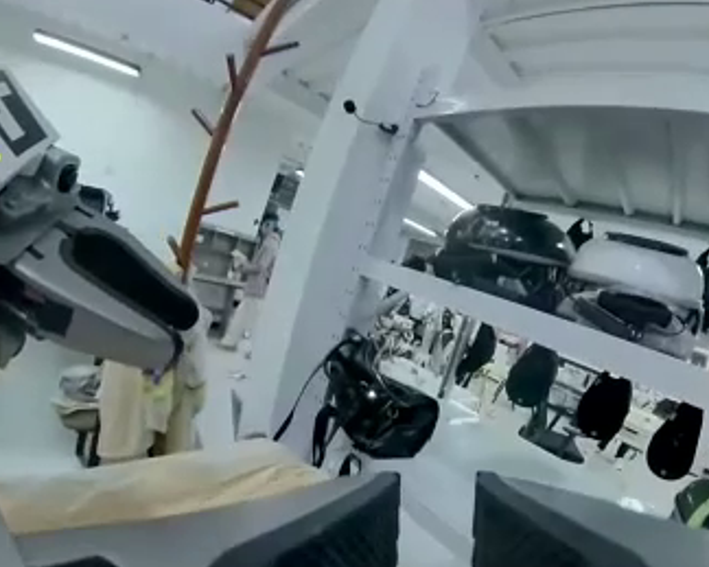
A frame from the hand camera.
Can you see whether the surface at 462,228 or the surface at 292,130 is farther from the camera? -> surface at 292,130
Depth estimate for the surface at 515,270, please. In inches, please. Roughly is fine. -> 24
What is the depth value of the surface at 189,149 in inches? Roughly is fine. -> 154
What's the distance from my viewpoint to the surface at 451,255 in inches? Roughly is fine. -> 26
